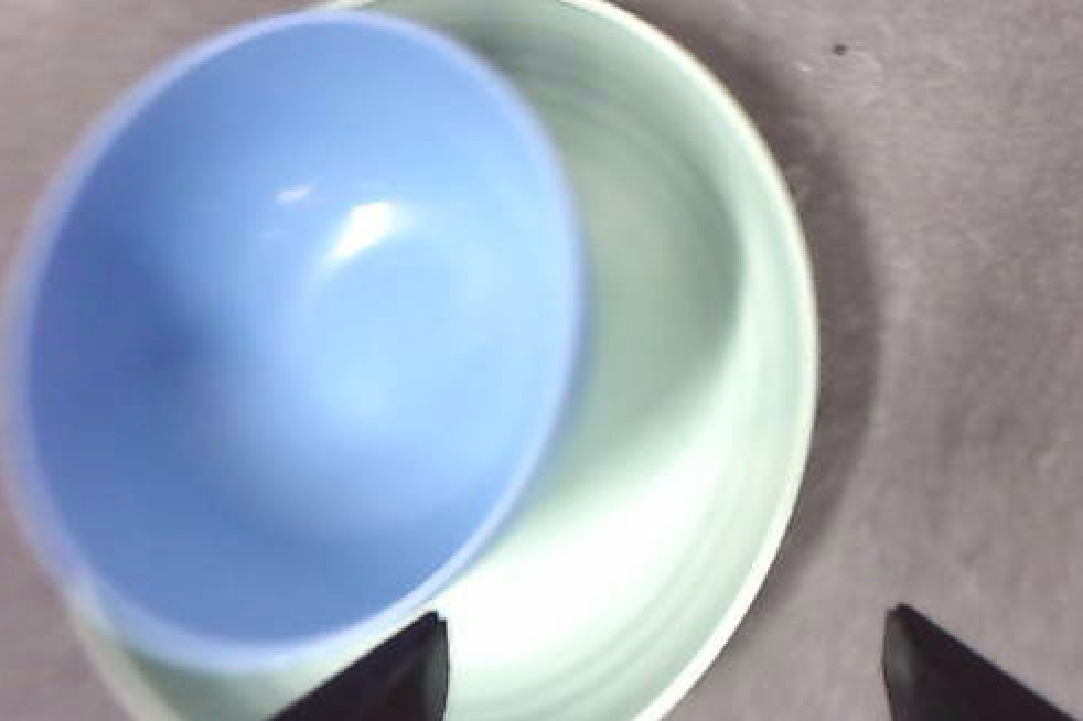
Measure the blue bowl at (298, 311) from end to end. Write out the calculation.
Real size ~ 13.9 cm
Edge pixels: (246, 665), (339, 12)
Size in the image = sqrt((339 - 246)**2 + (665 - 12)**2) = 660 px
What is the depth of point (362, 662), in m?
0.107
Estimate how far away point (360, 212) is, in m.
0.270
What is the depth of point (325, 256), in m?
0.271
